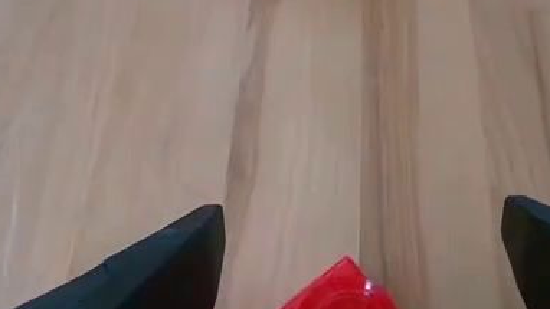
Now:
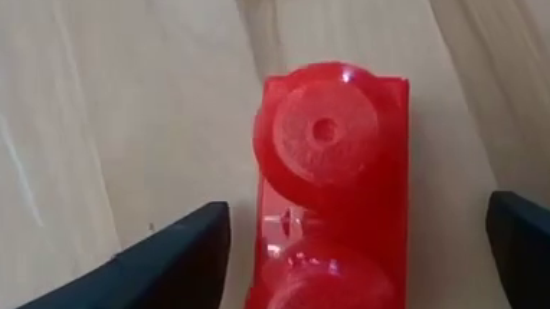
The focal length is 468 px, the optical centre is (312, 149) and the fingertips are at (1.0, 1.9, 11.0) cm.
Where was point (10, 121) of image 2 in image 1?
[24, 189]
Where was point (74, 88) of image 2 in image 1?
[82, 186]
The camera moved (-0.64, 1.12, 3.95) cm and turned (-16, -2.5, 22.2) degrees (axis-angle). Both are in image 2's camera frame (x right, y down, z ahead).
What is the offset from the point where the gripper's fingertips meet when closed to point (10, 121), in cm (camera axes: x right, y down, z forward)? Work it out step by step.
In image 1: (24, 189)
Lens distortion: small
Corrected for the turn = (24, 189) rotated by (16, 2.5, -22.2) degrees = (66, 160)
Disparity in x = 66 − 10 = 56 px
Pixels from centre = 66 − 312 = -246 px
Depth = (focal length × move right − pixels from centre × move ahead) ÷ disparity = (468 × (-0.64) − (-246) × 3.95) ÷ 56 = (-299.52 − (-971.7)) ÷ 56 = 672.18 ÷ 56 = 12.0 cm
Right of the camera = (x − centre x) × depth ÷ focal length = (10 − 312) × 12.0 ÷ 468 = -7.7 cm
Down from the camera = (y − centre y) × depth ÷ focal length = (121 − 149) × 12.0 ÷ 468 = -0.7 cm
Offset = (right, down, depth) − fingertips = (-7.7, -0.7, 12.0) − (1.0, 1.9, 11.0) = (-8.7, -2.6, 1.0) cm
Is that point where the fingertips would close? no
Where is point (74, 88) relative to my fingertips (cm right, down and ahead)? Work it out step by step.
In image 1: (82, 186)
Lens distortion: small
Corrected for the turn = (82, 186) rotated by (16, 2.5, -22.2) degrees = (114, 137)
Disparity in y = 137 − 88 = 49 px
Pixels from centre = 137 − 149 = -12 px
Depth = (focal length × move down − pixels from centre × move ahead) ÷ disparity = (468 × 1.12 − (-12) × 3.95) ÷ 49 = (524.16 − (-47.4)) ÷ 49 = 571.56 ÷ 49 = 11.7 cm
Right of the camera = (x − centre x) × depth ÷ focal length = (74 − 312) × 11.7 ÷ 468 = -6.0 cm
Down from the camera = (y − centre y) × depth ÷ focal length = (88 − 149) × 11.7 ÷ 468 = -1.5 cm
Offset = (right, down, depth) − fingertips = (-6.0, -1.5, 11.7) − (1.0, 1.9, 11.0) = (-7.0, -3.4, 0.7) cm
Is that point where the fingertips would close? no
